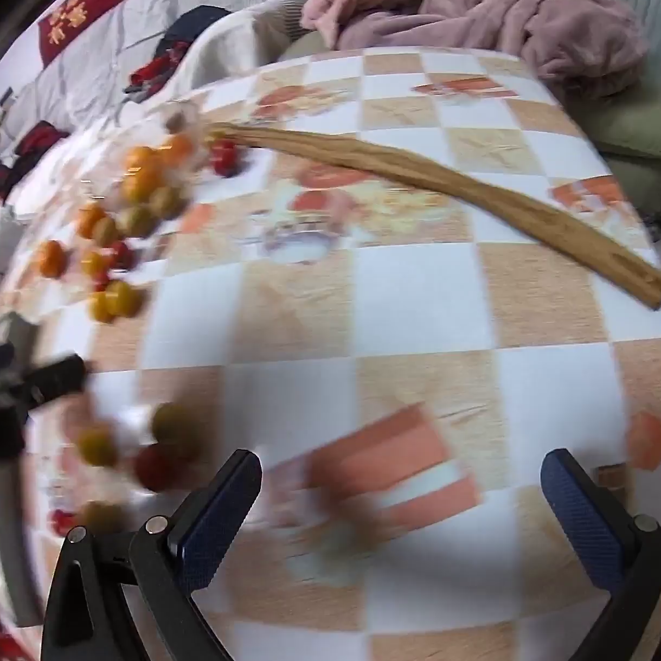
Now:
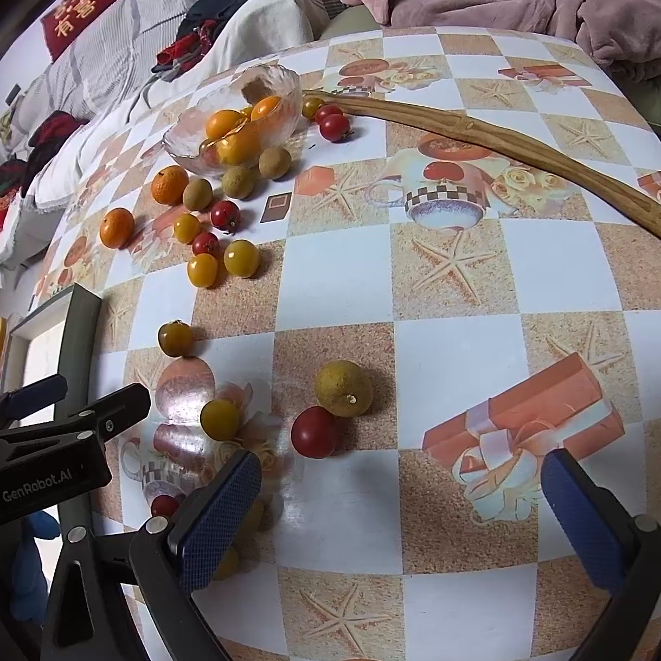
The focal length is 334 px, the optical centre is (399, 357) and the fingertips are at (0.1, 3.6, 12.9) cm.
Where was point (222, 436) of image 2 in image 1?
[99, 463]
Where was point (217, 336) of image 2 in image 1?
[99, 371]
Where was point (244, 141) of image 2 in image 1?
[143, 181]
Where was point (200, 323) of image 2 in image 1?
[90, 358]
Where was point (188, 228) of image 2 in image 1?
[94, 265]
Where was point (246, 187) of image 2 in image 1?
[144, 226]
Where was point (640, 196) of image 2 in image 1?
[542, 207]
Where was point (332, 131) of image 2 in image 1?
[222, 166]
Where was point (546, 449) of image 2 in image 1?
[368, 515]
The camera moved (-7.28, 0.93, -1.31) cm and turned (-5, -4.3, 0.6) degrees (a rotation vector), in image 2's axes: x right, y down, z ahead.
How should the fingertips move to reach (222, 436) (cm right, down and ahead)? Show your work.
In image 1: (99, 463)
Lens distortion: too large to triangulate
Estimated depth ~ 15.2 cm
Right of the camera ~ -9.2 cm
Down from the camera ~ 4.1 cm
From the fingertips = (right, down, depth) - fingertips = (-9.2, 4.1, 15.2) - (0.1, 3.6, 12.9) = (-9.3, 0.5, 2.3) cm
Between the fingers? no
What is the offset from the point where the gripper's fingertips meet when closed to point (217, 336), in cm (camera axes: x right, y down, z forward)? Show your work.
In image 1: (99, 371)
Lens distortion: too large to triangulate
Estimated depth ~ 18.0 cm
Right of the camera ~ -11.0 cm
Down from the camera ~ -1.3 cm
From the fingertips = (right, down, depth) - fingertips = (-11.0, -1.3, 18.0) - (0.1, 3.6, 12.9) = (-11.1, -4.9, 5.1) cm
Between the fingers? no
